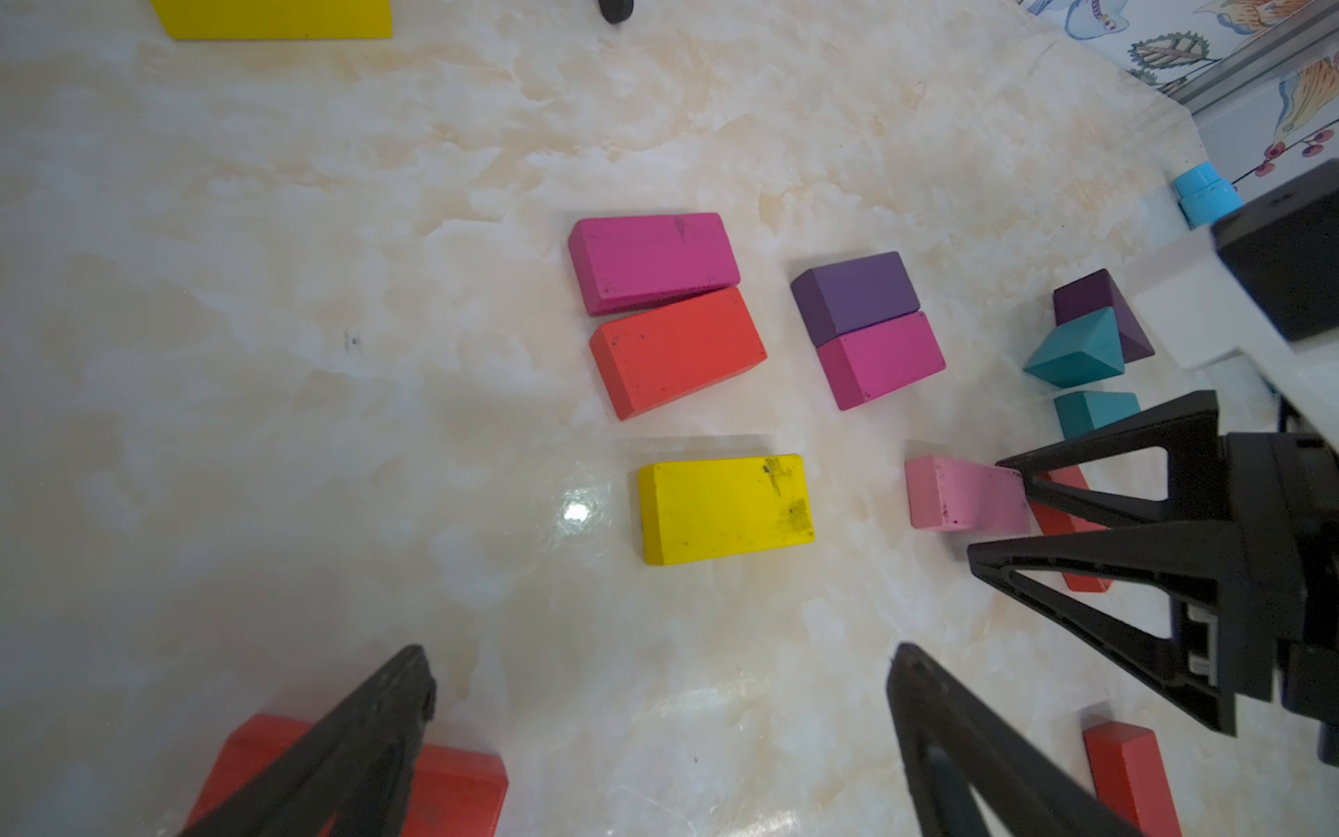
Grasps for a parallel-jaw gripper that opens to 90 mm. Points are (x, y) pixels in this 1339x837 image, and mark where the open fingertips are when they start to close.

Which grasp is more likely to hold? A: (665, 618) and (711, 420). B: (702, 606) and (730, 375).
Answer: A

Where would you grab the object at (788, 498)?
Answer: [[711, 432], [731, 589]]

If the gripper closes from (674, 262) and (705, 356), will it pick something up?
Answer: No

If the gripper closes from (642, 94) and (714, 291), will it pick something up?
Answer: No

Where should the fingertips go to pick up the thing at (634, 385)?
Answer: [[554, 332], [752, 303]]

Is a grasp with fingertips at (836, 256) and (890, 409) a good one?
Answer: Yes

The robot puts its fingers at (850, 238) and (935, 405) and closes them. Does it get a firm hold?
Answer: Yes

